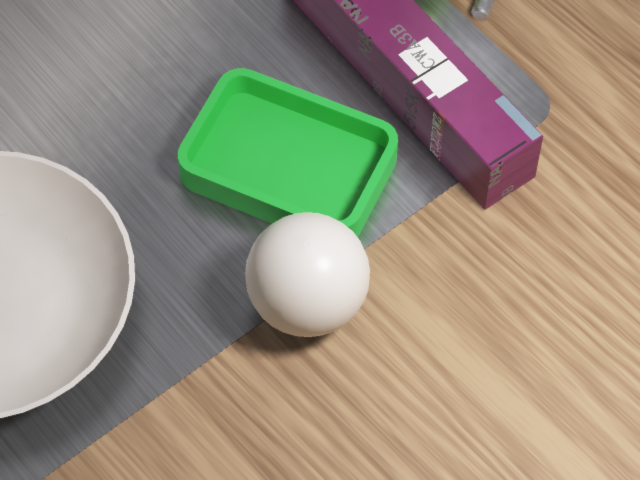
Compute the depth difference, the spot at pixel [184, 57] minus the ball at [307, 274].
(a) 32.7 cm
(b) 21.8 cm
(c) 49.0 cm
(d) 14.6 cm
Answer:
(d) 14.6 cm
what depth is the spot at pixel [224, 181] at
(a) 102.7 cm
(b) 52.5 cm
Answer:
(a) 102.7 cm
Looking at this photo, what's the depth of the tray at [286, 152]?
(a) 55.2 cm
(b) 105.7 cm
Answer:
(b) 105.7 cm
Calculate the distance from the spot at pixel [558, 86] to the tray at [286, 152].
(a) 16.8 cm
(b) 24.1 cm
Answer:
(a) 16.8 cm
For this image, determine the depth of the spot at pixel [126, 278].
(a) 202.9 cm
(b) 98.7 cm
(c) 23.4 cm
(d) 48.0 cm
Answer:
(b) 98.7 cm
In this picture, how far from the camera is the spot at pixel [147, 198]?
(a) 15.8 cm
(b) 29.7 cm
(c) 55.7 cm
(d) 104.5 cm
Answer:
(d) 104.5 cm
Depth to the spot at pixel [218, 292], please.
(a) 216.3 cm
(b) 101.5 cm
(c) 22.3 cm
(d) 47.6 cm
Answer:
(b) 101.5 cm
